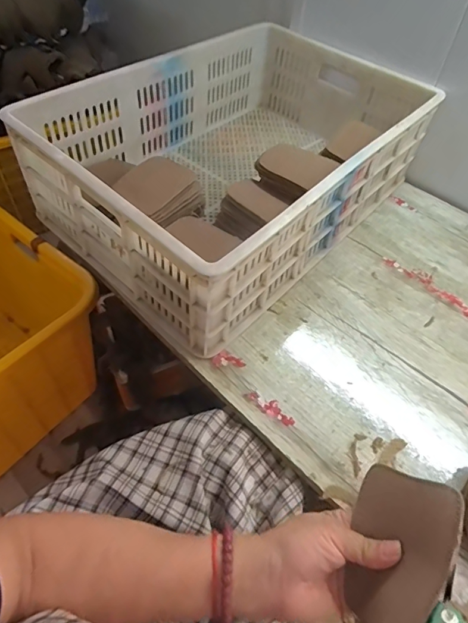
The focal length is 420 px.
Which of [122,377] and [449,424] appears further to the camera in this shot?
[122,377]

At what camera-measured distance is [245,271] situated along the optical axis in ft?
1.66

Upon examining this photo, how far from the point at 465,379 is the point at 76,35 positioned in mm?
1475

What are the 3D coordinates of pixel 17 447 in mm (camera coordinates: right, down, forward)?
(-484, 300, 980)

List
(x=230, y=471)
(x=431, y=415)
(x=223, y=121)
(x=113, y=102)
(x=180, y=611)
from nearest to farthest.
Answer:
1. (x=180, y=611)
2. (x=230, y=471)
3. (x=431, y=415)
4. (x=113, y=102)
5. (x=223, y=121)

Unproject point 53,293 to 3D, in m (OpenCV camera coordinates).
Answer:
(-0.557, -0.061, 1.310)

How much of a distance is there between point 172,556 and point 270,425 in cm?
20.6

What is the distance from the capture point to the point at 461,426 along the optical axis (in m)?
0.54

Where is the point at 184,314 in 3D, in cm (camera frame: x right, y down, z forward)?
(-6.3, 0.2, 53.6)

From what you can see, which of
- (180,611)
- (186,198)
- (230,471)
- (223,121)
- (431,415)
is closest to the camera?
(180,611)

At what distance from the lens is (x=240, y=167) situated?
2.748 ft

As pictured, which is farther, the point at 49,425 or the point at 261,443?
the point at 49,425

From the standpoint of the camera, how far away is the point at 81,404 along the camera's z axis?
1099 millimetres

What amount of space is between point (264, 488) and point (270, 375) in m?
0.13

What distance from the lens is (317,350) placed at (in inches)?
23.37

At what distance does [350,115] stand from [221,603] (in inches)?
33.39

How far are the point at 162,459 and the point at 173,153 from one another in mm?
626

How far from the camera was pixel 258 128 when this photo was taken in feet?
3.09

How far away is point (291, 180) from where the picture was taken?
0.66m

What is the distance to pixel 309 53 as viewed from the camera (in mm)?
841

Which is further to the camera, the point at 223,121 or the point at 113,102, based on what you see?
the point at 223,121

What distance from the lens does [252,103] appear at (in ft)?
3.27

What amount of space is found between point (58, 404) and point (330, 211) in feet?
2.50
